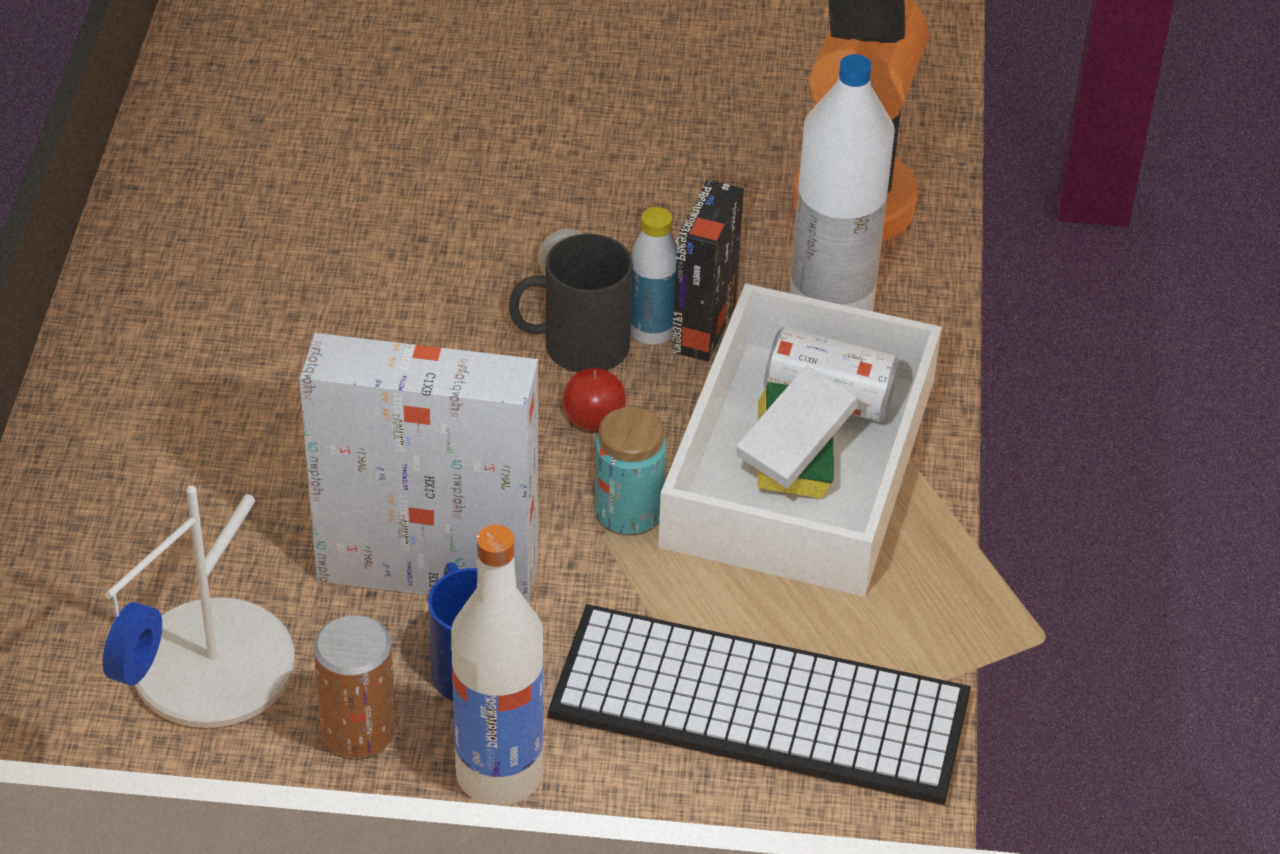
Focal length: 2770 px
<question>how far between the box at [707, 270] and the keyboard at [762, 703]
In m, please. No need to be exact.</question>
<answer>0.5</answer>
<question>Camera distance of the keyboard at [762, 703]? In m, please. No need to be exact.</question>
<answer>2.5</answer>
<question>How far from the spot at pixel [308, 47] is the bottle at [654, 278]? In m, please. No need to be exact.</question>
<answer>0.6</answer>
